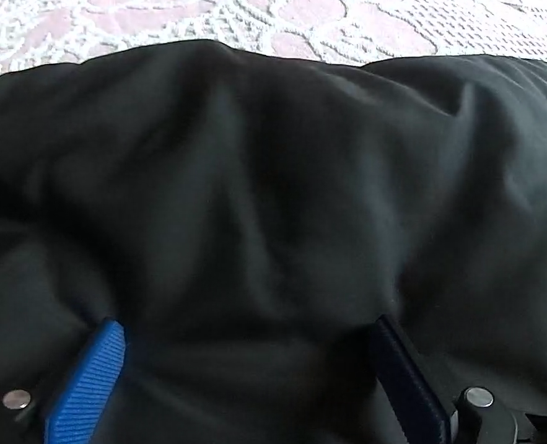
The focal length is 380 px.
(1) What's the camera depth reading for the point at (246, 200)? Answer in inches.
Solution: Approx. 4.5 in
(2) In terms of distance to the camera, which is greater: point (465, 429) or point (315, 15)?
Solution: Point (315, 15)
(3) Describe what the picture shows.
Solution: A gripper with two fingers, one with a blue ribbed pad, is up against a puffy black fabric item, with white lace over pink behind it.
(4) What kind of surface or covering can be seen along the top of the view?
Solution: There is a white lacy cloth with pink showing through it.
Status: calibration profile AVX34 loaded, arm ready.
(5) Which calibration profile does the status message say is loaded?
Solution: The loaded calibration profile is AVX34.
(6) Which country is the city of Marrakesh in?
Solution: Morocco
